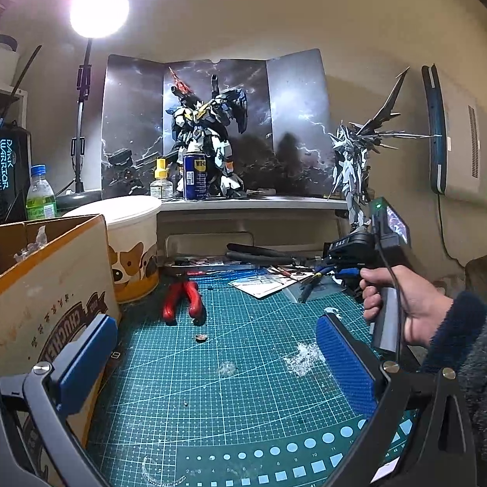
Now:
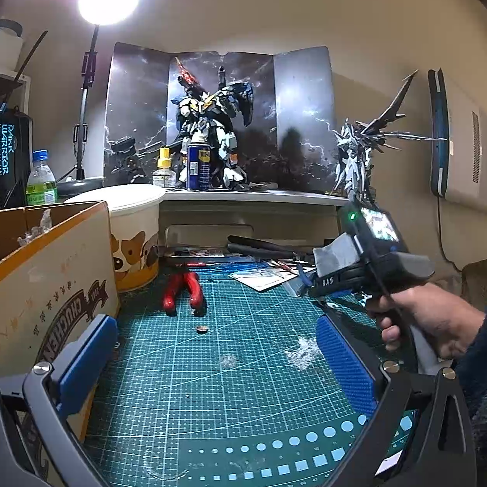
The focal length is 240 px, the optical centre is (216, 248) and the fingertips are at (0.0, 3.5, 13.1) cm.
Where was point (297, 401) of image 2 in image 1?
[296, 407]
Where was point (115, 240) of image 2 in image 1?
[113, 252]
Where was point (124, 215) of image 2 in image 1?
[121, 227]
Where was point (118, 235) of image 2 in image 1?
[117, 247]
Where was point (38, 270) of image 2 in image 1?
[36, 283]
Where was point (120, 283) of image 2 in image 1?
[119, 294]
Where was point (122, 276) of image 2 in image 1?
[122, 287]
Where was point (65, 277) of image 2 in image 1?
[63, 290]
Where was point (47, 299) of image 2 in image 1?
[45, 312]
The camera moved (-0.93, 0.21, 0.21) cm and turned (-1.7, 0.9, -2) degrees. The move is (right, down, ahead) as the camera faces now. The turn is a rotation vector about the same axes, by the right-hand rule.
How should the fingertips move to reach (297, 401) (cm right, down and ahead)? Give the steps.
In image 1: (296, 407)
Lens distortion: too large to triangulate
Depth by eye ≈ 17.5 cm
Right of the camera ≈ 7.3 cm
Down from the camera ≈ 13.8 cm
From the fingertips = (right, down, depth) − fingertips = (7.3, 13.8, 17.5) − (0.0, 3.5, 13.1) = (7.3, 10.3, 4.4) cm
Would closing now pinch that exact spot? no
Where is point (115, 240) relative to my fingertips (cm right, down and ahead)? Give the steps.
In image 1: (113, 252)
Lens distortion: small
Without the rotation = (113, 252) rotated by (1.7, -0.9, 2) degrees = (109, 241)
Parallax in x = 109 − 115 = -6 px, too small to triangulate
Depth by eye ≈ 30.9 cm
Right of the camera ≈ -13.9 cm
Down from the camera ≈ -1.1 cm
From the fingertips = (right, down, depth) − fingertips = (-13.9, -1.1, 30.9) − (0.0, 3.5, 13.1) = (-13.9, -4.6, 17.8) cm
Would closing now pinch that exact spot? no
